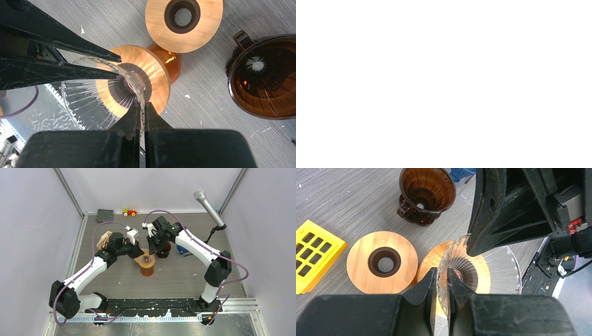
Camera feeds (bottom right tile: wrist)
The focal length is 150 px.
How much approach distance remains between the fingertips and the yellow grid block at pixel x=313, y=252 in inches?
=> about 2.7 inches
Sideways, where's the yellow grid block at pixel x=313, y=252 compared to the fingertips in inches?
=> left: 8.0 inches
